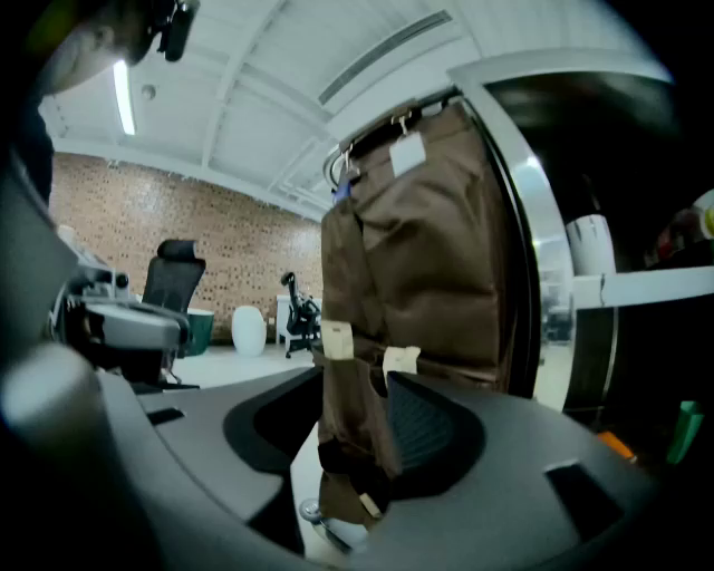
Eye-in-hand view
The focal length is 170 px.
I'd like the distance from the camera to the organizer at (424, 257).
12.4 cm
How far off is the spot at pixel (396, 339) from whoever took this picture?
17.3 cm
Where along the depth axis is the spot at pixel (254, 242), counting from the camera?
246.7 cm
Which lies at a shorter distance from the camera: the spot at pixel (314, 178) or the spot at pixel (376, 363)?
the spot at pixel (376, 363)
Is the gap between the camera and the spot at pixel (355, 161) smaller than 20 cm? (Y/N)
N
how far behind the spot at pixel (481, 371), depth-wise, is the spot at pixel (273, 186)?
238.6 cm
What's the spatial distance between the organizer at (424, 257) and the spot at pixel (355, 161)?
23.5 cm
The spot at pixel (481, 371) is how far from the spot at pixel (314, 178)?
317.3 cm
